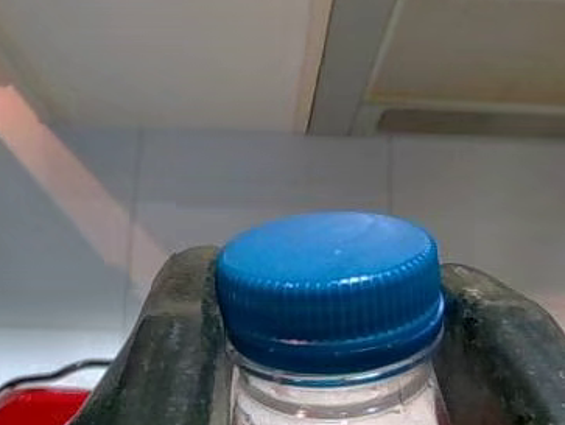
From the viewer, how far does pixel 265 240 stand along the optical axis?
0.09 m

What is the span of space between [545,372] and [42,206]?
2.430ft

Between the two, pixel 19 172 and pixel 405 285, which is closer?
pixel 405 285

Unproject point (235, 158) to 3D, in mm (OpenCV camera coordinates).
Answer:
(-57, -68, 778)

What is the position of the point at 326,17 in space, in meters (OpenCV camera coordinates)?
(0.037, -0.165, 0.533)

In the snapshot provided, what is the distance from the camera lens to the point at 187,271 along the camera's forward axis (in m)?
0.08

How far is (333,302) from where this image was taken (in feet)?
0.23

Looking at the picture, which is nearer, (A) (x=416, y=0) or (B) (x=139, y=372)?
(B) (x=139, y=372)

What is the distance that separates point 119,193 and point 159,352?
709mm

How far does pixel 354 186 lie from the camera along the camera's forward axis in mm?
786

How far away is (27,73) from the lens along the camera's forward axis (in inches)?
26.06

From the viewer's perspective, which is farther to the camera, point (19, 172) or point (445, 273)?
point (19, 172)

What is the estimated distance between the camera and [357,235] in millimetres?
86

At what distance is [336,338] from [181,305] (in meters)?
0.02

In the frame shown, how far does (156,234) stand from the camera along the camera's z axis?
29.09 inches

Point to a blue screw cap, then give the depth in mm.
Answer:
(327,273), 73 mm

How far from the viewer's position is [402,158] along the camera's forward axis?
31.59 inches
